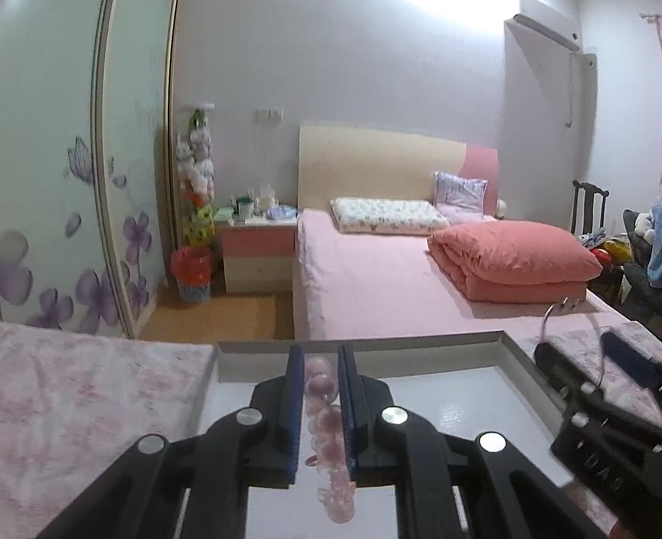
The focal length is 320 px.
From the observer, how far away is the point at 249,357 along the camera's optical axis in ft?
1.009

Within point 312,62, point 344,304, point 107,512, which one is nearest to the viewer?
point 107,512

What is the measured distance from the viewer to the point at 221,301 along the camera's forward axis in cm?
190.6

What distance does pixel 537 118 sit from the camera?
2.119 metres

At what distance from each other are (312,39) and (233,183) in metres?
1.147

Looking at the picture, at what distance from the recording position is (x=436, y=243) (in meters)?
1.504

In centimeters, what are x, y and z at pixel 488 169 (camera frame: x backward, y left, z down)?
(-215.4, -119.7, -75.9)

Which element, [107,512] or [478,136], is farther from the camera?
[478,136]

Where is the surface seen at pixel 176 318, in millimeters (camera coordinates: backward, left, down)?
(-1691, 892, 279)

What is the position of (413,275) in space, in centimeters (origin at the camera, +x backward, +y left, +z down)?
(-134.0, -35.2, 2.5)

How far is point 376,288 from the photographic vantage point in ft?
3.978

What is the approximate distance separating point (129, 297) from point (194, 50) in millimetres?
1661

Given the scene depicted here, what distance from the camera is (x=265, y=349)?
31.1cm

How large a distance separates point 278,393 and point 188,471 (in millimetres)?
36

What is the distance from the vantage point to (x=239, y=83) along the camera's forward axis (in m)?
1.817

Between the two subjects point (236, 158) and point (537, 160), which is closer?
point (236, 158)

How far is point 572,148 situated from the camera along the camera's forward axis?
2249 millimetres

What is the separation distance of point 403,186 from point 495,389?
1988mm

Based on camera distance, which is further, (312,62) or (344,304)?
(312,62)

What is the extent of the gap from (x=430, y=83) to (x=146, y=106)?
6.209 feet

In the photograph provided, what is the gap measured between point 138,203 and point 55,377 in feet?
5.165

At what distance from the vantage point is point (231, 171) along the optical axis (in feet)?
6.682

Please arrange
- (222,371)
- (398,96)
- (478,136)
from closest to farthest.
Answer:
1. (222,371)
2. (398,96)
3. (478,136)
